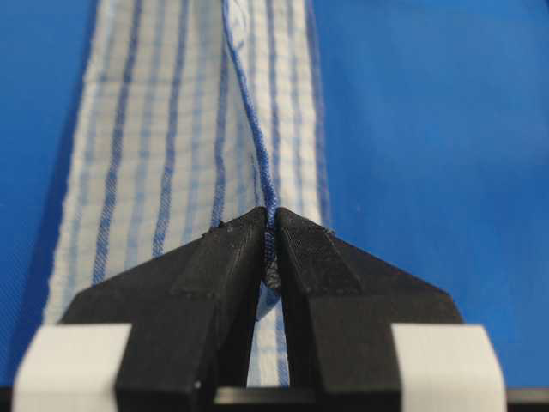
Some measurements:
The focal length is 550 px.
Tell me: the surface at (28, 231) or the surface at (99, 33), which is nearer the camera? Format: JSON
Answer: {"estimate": "surface at (28, 231)"}
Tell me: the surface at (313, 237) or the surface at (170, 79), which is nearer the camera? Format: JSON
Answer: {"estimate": "surface at (313, 237)"}
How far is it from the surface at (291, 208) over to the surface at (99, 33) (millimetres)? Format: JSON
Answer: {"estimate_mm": 153}
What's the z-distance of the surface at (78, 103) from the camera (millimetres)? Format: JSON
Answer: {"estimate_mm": 298}
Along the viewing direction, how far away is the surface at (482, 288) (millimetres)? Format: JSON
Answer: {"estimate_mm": 304}
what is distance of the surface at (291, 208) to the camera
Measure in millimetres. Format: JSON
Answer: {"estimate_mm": 298}
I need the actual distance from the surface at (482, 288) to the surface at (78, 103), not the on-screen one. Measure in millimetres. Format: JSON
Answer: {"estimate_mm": 246}
